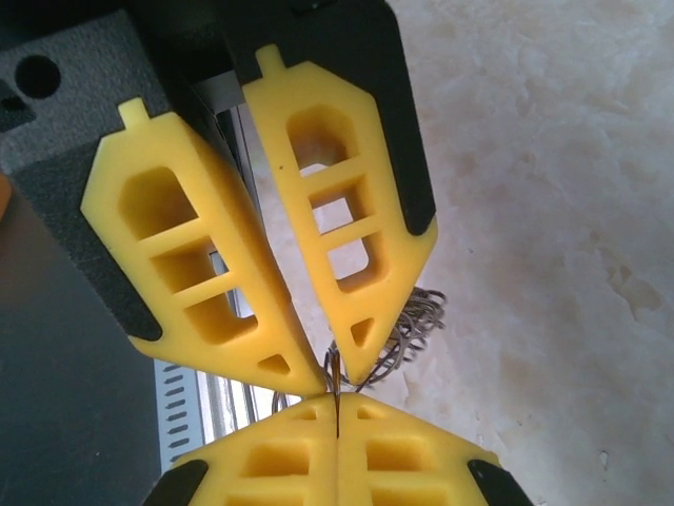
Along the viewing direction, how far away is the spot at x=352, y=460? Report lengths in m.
0.064 m

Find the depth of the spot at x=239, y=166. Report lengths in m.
0.452 m

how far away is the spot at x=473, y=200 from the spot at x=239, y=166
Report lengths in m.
0.247 m

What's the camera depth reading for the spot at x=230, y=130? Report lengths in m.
0.481 m

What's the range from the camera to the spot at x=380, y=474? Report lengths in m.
0.060 m

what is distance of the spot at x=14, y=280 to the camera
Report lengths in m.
0.451 m

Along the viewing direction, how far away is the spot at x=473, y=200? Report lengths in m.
0.383 m

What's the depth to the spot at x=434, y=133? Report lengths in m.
0.424 m

